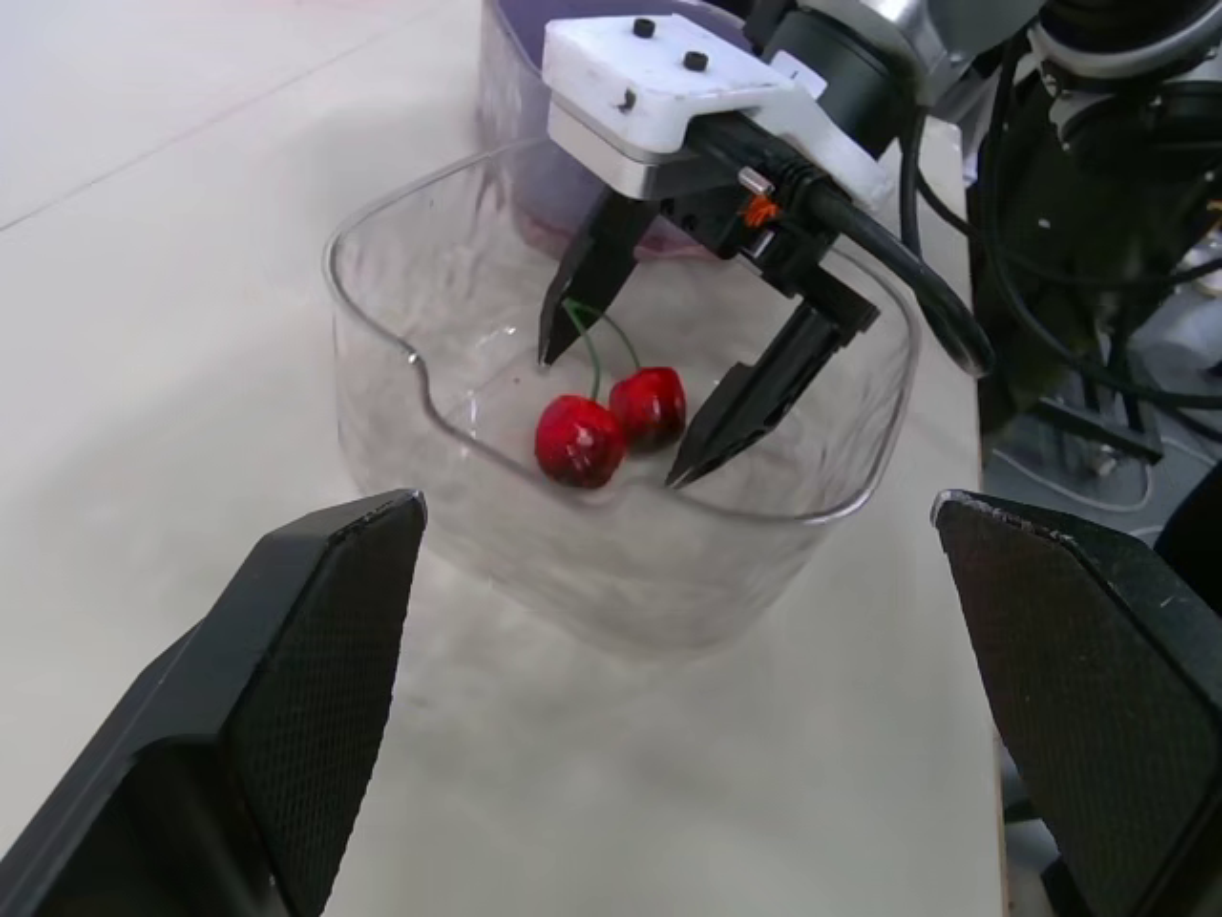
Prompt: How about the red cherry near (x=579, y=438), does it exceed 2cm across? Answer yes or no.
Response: yes

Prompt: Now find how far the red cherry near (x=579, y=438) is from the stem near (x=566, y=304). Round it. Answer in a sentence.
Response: Measured in 3D, the distance from the stem near (x=566, y=304) to the red cherry near (x=579, y=438) is 6cm.

